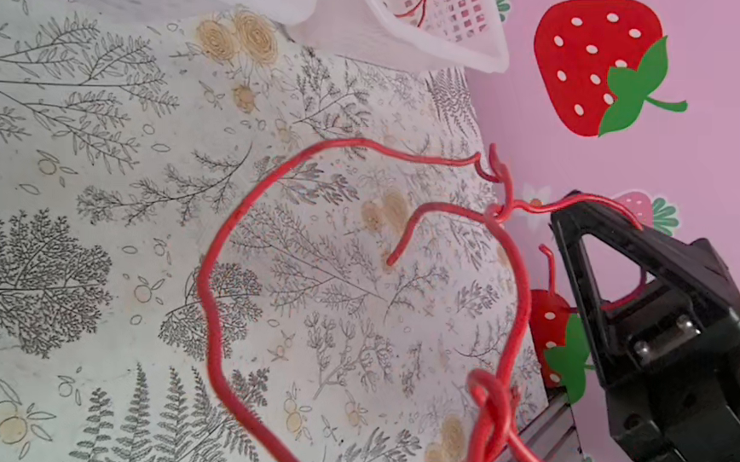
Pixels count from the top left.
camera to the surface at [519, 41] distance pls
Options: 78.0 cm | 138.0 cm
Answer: 78.0 cm
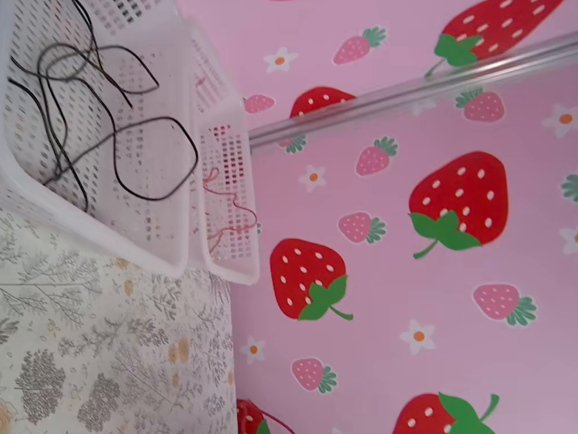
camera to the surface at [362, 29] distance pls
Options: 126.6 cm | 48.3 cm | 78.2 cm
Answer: 78.2 cm
